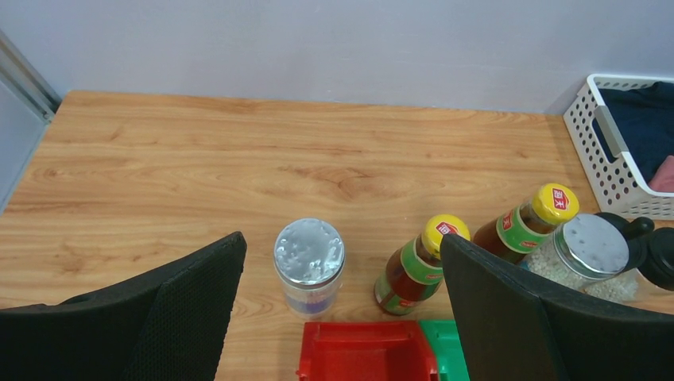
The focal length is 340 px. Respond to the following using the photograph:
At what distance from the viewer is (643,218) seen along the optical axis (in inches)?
12.23

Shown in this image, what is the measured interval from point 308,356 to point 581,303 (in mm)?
274

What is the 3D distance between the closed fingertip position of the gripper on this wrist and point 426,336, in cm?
23.9

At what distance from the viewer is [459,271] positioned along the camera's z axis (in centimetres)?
12.7

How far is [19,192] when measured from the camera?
0.436m

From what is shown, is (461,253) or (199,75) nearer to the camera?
(461,253)

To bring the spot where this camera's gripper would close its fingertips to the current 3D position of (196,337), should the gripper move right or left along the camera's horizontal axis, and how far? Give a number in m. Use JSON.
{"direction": "left", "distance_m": 0.043}

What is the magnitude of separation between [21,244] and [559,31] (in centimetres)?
72.1

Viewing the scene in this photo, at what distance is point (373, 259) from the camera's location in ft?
1.402

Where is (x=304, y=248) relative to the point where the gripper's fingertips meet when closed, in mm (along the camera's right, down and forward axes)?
(-30, 25, 124)

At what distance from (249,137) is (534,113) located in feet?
1.532

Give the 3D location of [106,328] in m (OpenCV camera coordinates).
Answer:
(-0.043, 0.025, 0.062)

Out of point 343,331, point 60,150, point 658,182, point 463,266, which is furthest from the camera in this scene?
point 60,150

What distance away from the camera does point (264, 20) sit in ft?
1.411

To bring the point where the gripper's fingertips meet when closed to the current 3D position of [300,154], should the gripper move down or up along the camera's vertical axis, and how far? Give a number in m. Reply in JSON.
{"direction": "up", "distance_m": 0.076}

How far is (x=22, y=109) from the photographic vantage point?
49.5 centimetres

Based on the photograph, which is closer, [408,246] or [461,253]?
[461,253]

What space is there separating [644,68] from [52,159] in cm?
85.2

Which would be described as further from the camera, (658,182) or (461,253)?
(658,182)

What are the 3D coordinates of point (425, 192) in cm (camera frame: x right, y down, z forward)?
(11.6, -0.2, 48.2)

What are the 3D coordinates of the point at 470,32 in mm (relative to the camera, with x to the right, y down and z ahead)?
(168, -211, 447)

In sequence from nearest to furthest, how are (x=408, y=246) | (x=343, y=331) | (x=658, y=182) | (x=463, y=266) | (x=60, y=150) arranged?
(x=463, y=266), (x=408, y=246), (x=343, y=331), (x=658, y=182), (x=60, y=150)

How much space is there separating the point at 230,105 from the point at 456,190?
36.5cm

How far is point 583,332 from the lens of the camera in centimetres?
6.2

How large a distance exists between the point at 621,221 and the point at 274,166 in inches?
15.99

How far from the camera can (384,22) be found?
1.424ft

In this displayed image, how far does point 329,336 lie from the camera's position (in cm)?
34.2
